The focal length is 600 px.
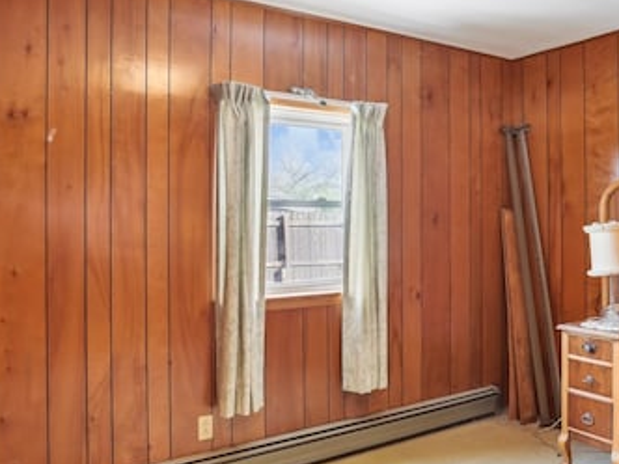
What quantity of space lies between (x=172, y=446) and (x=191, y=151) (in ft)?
4.58

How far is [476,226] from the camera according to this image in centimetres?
389

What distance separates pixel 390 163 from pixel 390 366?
47.7 inches

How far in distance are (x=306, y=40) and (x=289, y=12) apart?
163 mm

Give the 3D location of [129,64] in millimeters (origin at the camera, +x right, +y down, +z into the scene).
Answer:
(-795, -753, 2826)

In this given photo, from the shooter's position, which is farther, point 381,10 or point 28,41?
point 381,10

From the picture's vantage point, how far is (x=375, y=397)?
11.5ft

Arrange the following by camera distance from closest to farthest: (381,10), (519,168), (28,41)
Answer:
1. (28,41)
2. (381,10)
3. (519,168)

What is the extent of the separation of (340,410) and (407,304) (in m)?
0.75

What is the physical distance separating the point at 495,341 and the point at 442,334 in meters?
0.47

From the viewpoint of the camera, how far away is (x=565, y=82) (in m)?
3.68

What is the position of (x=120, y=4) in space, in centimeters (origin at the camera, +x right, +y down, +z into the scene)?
(-83, -101, 281)

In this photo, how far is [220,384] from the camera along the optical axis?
2.93 metres

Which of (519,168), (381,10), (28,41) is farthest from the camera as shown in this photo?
(519,168)

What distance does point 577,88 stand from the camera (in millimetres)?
3615

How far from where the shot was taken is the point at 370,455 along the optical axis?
3295 mm

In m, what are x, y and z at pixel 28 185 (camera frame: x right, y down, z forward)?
(-1.14, -0.19, 2.63)

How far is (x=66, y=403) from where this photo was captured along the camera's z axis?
269cm

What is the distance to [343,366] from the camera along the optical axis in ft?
10.9

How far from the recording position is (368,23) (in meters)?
3.38

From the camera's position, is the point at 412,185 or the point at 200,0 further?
the point at 412,185

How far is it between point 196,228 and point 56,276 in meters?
0.64

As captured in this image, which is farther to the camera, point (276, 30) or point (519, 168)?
point (519, 168)
